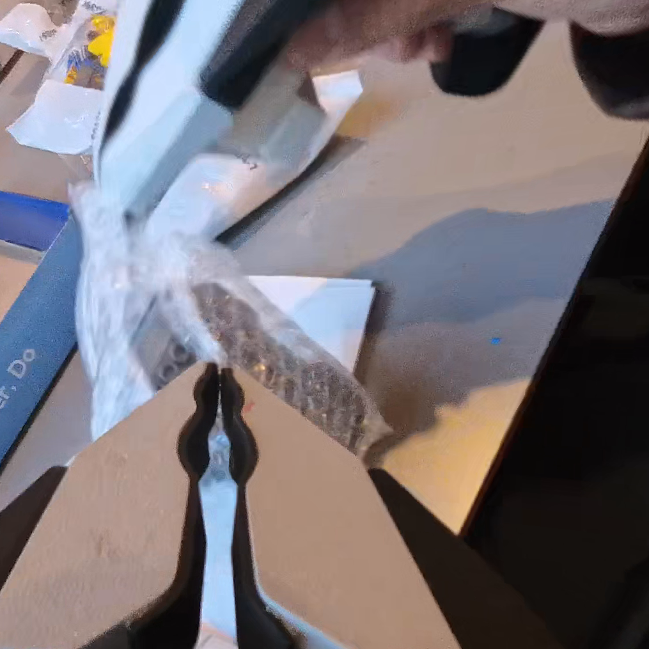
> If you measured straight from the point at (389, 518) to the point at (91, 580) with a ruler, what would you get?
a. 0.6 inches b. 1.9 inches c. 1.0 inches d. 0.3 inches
b. 1.9 inches
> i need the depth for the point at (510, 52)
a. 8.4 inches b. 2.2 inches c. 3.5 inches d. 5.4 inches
a. 8.4 inches
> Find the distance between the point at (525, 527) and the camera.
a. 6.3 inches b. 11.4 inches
b. 11.4 inches
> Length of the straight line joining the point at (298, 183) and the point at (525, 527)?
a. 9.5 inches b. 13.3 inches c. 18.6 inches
a. 9.5 inches
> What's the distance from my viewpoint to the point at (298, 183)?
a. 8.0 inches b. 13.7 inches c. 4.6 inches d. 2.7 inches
b. 13.7 inches
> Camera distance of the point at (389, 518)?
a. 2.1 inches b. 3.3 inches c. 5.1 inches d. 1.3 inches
b. 3.3 inches
